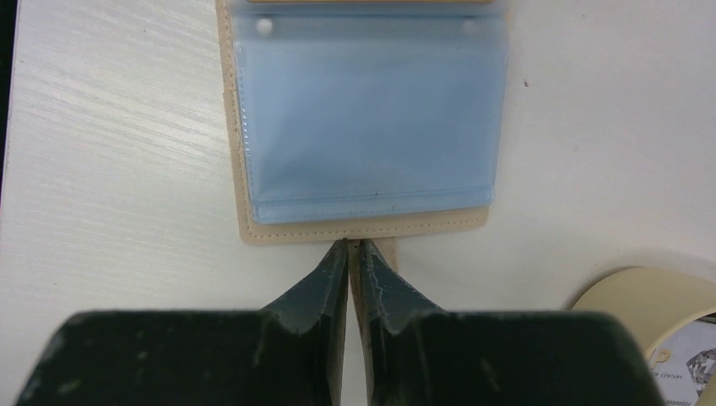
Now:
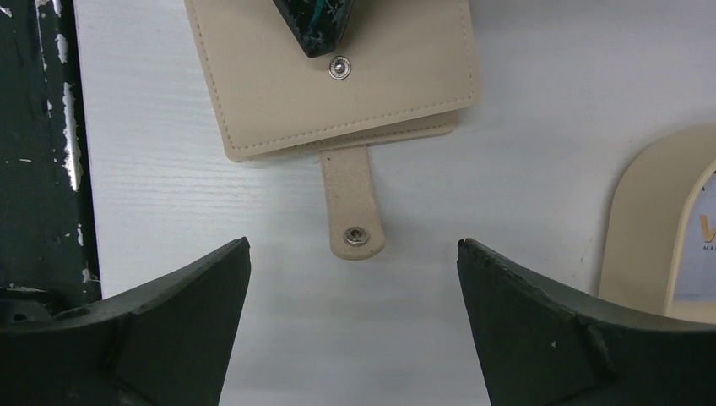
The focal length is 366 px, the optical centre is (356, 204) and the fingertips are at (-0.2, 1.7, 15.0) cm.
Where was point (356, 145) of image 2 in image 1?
[384, 237]
